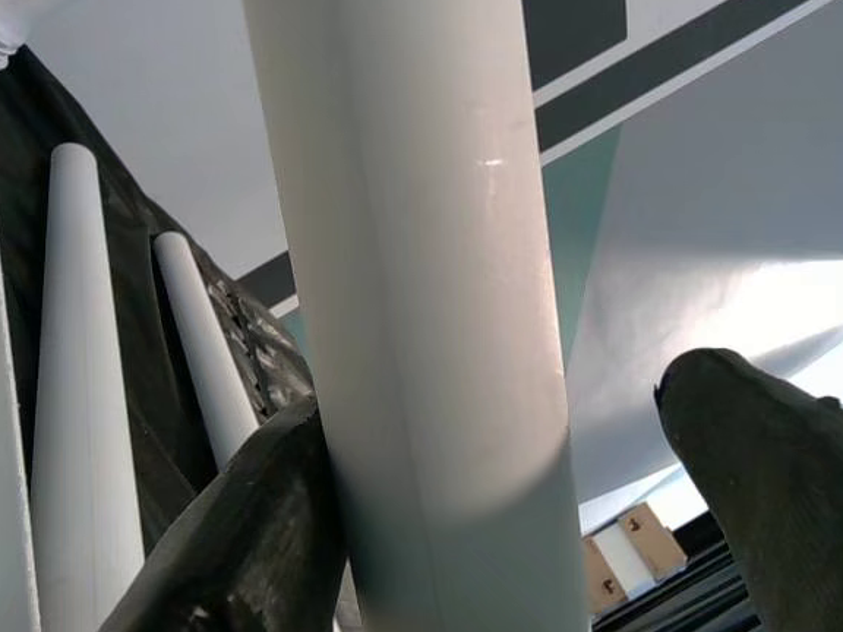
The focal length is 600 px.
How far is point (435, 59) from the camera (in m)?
0.066
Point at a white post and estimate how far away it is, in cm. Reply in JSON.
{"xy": [394, 82], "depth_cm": 6.5}
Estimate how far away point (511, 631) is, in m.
0.076
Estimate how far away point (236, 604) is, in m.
0.057
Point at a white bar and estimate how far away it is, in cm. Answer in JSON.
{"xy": [85, 506], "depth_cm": 21.5}
